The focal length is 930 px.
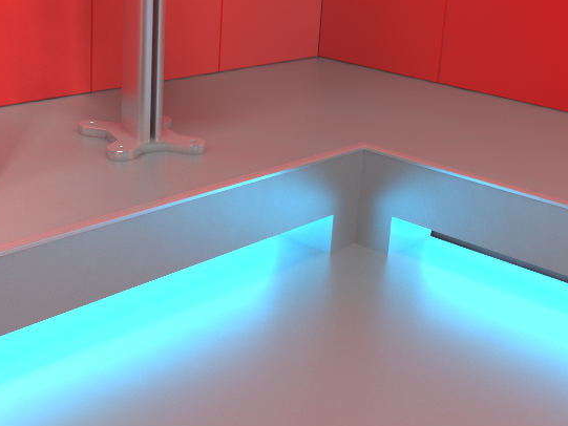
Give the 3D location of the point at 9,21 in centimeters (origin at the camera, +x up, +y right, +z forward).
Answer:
(48, -68, 230)

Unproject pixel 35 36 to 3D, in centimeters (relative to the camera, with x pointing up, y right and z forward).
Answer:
(45, -64, 237)

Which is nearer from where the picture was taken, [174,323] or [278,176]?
[174,323]

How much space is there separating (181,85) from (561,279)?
1211 mm

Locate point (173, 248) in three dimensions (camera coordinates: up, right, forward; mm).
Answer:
(-68, -215, 1826)

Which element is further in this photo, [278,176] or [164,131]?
[164,131]

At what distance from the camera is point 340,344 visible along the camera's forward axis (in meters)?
1.83

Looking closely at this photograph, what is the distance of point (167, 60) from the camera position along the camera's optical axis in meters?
2.74

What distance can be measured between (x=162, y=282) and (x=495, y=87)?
52.8 inches

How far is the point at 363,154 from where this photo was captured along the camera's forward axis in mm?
2241

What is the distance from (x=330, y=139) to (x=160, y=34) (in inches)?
20.3

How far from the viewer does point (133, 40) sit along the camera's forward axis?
6.68 feet

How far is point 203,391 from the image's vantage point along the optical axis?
164cm

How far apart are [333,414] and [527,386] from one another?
1.27 feet

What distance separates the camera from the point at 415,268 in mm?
2202

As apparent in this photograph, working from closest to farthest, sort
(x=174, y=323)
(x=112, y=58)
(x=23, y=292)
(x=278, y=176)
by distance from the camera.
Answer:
(x=23, y=292) < (x=174, y=323) < (x=278, y=176) < (x=112, y=58)

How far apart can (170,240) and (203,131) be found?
521mm

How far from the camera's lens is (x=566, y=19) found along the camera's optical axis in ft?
8.71

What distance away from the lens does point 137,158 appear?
2030mm

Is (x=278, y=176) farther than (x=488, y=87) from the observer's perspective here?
No

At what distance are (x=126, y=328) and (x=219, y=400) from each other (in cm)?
31

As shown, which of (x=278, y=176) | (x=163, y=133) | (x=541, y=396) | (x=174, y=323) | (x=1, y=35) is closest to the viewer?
(x=541, y=396)

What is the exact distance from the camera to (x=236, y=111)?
2.47 metres
